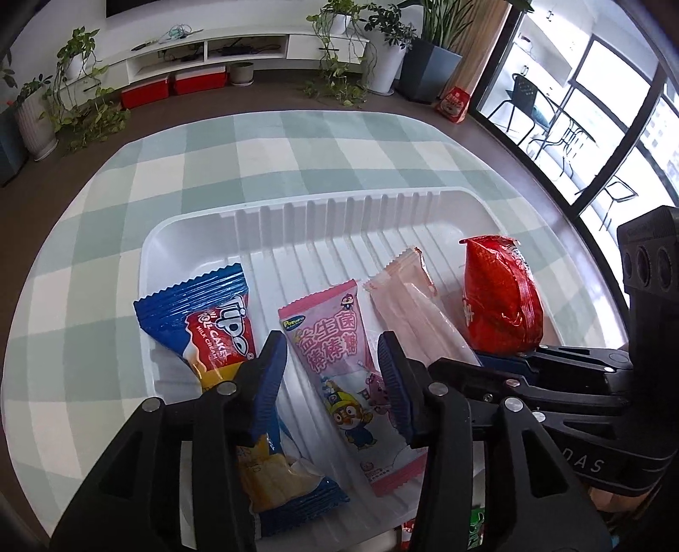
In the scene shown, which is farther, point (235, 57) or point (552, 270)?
point (235, 57)

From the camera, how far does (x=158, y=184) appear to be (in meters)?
0.200

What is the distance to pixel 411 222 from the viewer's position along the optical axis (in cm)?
22.6

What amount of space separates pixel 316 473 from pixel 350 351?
71 millimetres

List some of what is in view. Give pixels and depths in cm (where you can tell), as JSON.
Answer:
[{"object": "blue cake packet", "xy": [208, 327], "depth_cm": 11.2}, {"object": "red packet", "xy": [501, 297], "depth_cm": 14.1}, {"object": "white ribbed tray", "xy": [297, 212], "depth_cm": 17.8}, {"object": "pink cartoon snack packet", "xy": [344, 374], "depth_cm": 13.4}, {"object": "green checked cloth", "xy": [255, 140], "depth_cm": 24.9}, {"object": "pale clear packet", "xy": [420, 314]}]

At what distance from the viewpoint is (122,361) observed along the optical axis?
0.397 ft

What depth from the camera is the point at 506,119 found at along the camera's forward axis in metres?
1.907

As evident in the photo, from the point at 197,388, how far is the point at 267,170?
0.646ft

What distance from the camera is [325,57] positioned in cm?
126.5

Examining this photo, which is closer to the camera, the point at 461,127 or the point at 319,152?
the point at 319,152

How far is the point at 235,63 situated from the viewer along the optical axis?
125.2cm

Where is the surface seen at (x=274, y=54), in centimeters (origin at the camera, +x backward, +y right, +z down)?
(-121.9, -36.5, -138.8)

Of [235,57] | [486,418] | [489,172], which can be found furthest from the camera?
[235,57]

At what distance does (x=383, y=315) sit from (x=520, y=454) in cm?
13.1

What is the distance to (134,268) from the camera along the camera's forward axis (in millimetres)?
155

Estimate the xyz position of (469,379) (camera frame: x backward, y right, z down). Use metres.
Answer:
(-0.110, 0.069, 0.054)

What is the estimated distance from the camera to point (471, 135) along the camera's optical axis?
1.654m
